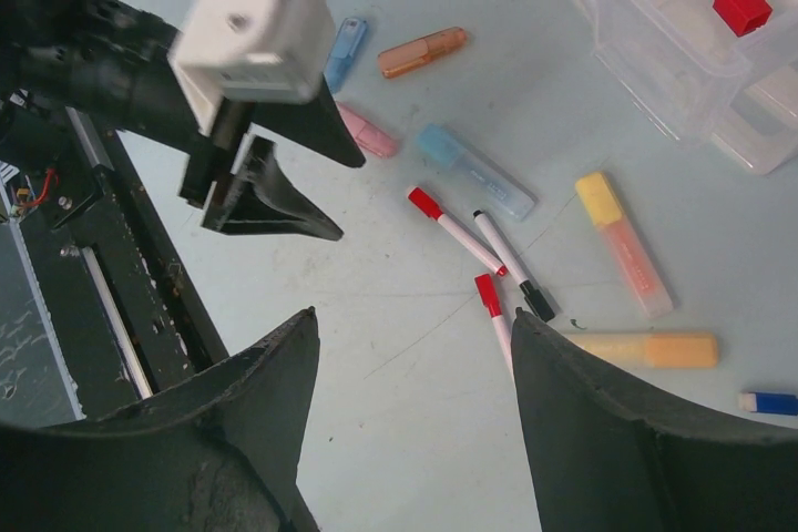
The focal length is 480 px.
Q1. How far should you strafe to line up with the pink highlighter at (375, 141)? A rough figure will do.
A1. left: 4 cm

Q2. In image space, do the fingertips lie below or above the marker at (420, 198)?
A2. below

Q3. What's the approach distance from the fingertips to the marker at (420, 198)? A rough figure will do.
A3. around 21 cm

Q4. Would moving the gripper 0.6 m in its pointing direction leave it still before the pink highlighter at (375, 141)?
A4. nope

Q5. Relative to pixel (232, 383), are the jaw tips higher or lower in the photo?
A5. higher

